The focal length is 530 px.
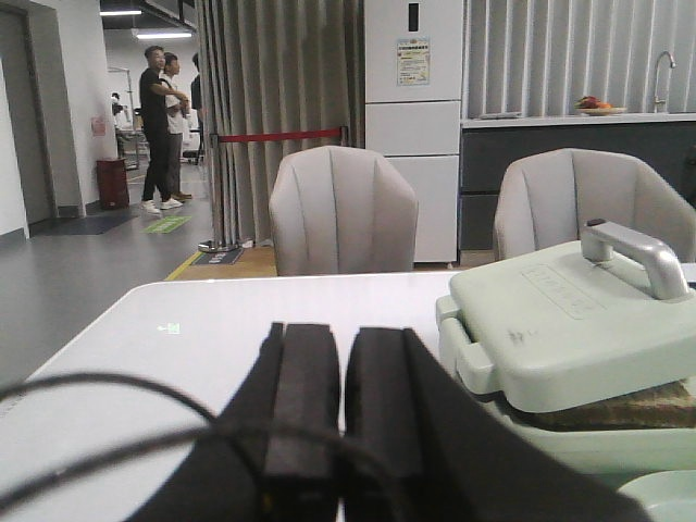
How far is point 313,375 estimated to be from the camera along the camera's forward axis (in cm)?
9.3

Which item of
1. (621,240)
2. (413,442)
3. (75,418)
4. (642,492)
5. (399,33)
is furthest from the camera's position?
(399,33)

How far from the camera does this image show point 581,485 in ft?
0.208

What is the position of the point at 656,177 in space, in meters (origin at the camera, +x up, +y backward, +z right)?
(0.146, -1.326, 0.757)

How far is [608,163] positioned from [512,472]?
1488 mm

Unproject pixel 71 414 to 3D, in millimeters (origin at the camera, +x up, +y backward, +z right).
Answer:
(-173, -523, -270)

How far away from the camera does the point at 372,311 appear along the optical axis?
30.03 inches

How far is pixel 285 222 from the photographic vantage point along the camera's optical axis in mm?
1649

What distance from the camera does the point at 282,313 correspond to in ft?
2.503

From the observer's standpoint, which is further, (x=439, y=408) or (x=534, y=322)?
(x=534, y=322)

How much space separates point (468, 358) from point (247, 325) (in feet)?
1.252

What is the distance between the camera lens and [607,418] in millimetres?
373

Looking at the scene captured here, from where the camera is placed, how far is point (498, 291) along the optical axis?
0.511 meters

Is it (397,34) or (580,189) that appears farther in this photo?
(397,34)

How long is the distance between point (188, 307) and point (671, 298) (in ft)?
2.062

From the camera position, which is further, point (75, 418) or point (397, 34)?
point (397, 34)

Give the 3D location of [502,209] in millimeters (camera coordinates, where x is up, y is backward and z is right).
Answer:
(69, -1335, 385)

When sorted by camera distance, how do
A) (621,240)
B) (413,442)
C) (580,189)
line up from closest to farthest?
(413,442), (621,240), (580,189)

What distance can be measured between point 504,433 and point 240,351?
23.78 inches

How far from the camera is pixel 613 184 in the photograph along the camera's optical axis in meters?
1.372

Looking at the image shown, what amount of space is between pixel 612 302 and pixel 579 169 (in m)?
1.092

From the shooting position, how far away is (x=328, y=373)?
95 mm

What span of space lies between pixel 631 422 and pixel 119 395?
0.471 metres
